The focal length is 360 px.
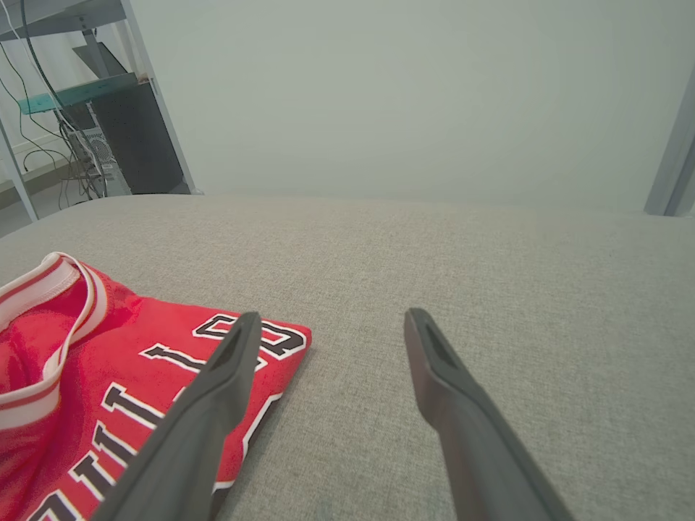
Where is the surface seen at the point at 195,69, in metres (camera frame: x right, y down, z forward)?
(-0.324, -0.404, 0.765)

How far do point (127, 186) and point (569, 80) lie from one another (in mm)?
1405

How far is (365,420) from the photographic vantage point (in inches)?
6.90

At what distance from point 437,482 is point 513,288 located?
0.145 m

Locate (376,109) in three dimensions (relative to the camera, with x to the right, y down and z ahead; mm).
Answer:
(51, -273, 674)

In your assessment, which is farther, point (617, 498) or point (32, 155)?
point (32, 155)

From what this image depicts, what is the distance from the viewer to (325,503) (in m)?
0.146

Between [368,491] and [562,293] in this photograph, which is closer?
[368,491]

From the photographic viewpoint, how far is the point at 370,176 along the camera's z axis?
2.445 ft

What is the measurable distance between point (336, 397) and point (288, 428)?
30 mm

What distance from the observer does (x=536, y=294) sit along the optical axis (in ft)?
0.793

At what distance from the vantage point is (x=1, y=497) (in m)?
0.138

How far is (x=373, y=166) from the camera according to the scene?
0.731 m

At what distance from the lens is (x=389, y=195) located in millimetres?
750

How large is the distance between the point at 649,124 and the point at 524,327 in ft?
1.717

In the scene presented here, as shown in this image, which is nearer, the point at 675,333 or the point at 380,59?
the point at 675,333

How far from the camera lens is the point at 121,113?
1.300 m
